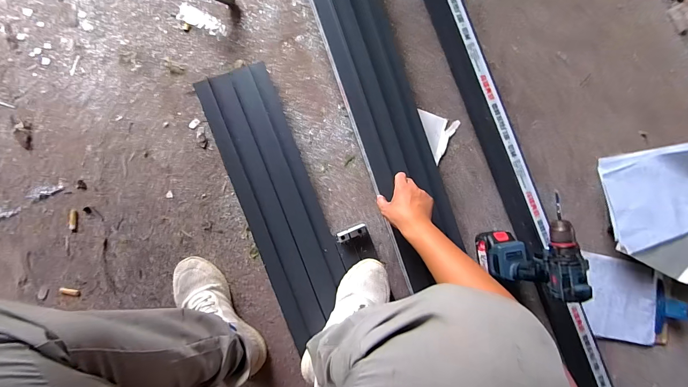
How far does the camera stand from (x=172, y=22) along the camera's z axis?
684 mm

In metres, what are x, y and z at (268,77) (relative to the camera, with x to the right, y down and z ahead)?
(-0.169, -0.257, 0.675)

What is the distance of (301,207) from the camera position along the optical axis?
659mm

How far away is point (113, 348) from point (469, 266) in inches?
19.25

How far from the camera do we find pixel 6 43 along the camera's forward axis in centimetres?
63.4

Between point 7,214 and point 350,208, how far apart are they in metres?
0.72

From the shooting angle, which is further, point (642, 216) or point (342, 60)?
point (642, 216)

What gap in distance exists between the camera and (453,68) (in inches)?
30.18

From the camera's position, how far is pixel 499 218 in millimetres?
773

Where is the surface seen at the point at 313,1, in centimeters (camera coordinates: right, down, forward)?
(-6.7, -41.8, 66.2)

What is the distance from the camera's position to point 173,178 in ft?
2.20

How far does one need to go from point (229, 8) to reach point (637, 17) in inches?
43.44

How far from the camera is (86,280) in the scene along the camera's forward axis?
0.65 m

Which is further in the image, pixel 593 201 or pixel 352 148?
pixel 593 201

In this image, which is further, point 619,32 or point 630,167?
point 619,32

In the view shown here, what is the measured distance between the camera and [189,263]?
647 millimetres

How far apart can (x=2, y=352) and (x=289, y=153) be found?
0.49 meters

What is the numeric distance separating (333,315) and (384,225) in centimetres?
23.6

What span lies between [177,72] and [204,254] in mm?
411

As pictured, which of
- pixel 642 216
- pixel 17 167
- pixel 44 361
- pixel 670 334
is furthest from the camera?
pixel 670 334

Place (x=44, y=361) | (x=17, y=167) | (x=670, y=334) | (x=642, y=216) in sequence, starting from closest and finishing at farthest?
(x=44, y=361), (x=17, y=167), (x=642, y=216), (x=670, y=334)

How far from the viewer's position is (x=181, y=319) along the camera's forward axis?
0.52 m

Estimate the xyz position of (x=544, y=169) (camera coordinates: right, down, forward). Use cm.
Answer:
(53.1, -6.3, 80.4)
